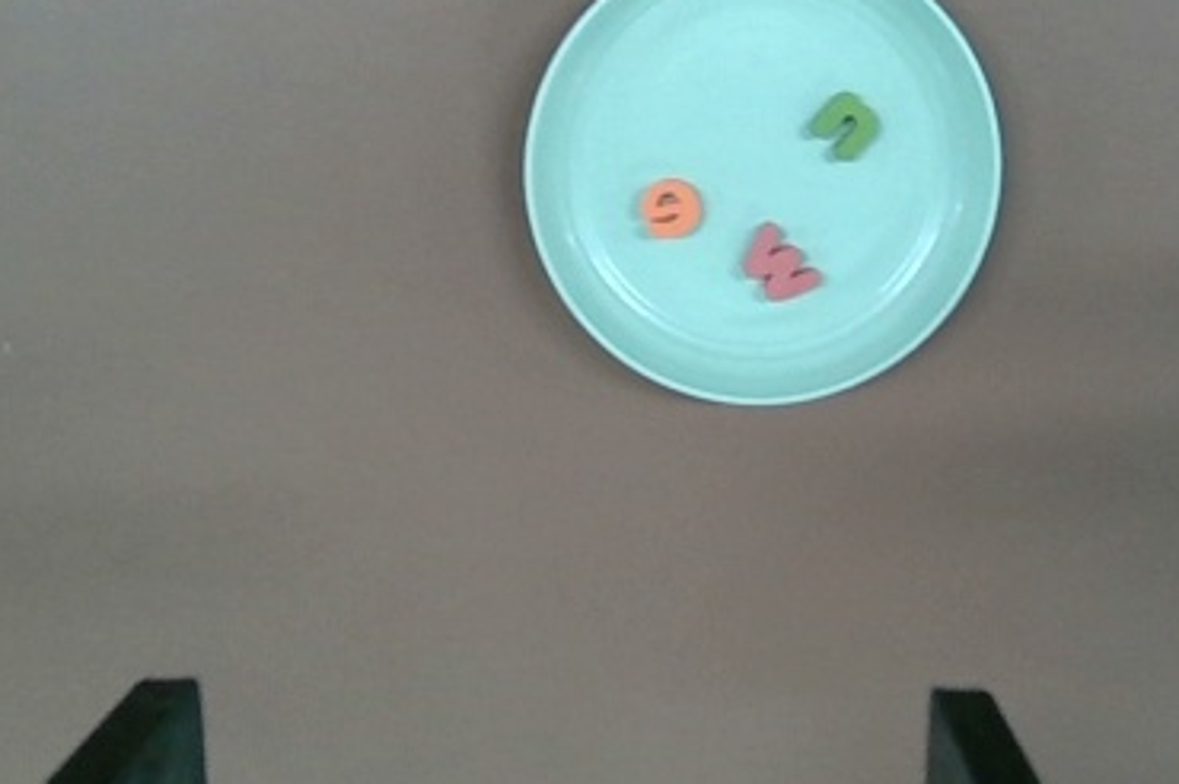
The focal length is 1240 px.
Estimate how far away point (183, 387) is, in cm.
56.4
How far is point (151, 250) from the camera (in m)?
0.551
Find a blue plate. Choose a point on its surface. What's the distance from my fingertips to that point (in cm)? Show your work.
Where the fingertips would meet: pixel (576, 715), depth ≈ 16.4 cm
Blue plate: pixel (696, 71), depth ≈ 52.8 cm
Ahead = object depth - fingertip depth = 52.8 - 16.4 = 36.4 cm
Right of the fingertips ≈ 2.7 cm
Down from the fingertips ≈ -14.3 cm
Total distance = √(ahead² + right² + down²) = √(36.4² + 2.7² + (-14.3)²) = 39.2 cm
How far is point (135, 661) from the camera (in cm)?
59.1
